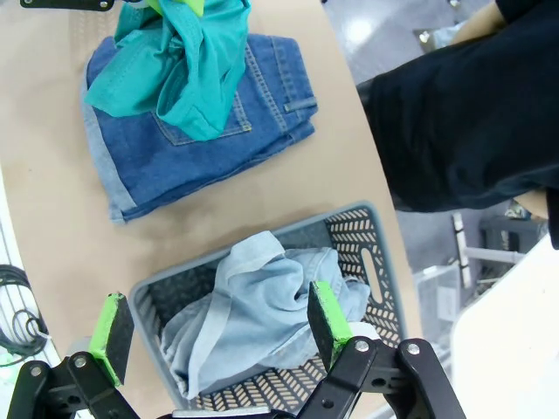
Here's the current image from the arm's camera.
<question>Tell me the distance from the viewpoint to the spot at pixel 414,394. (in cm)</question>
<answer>8.7 centimetres.</answer>
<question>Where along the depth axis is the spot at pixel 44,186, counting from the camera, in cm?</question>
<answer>The camera is 36.3 centimetres from the spot at pixel 44,186.</answer>
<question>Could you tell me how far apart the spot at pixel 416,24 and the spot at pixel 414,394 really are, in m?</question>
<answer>The distance is about 1.982 metres.</answer>
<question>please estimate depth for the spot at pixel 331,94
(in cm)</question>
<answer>49.9 centimetres from the camera.</answer>
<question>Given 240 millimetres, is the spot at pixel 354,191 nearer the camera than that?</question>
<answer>nope</answer>
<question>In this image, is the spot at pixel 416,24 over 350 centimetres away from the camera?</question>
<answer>nope</answer>
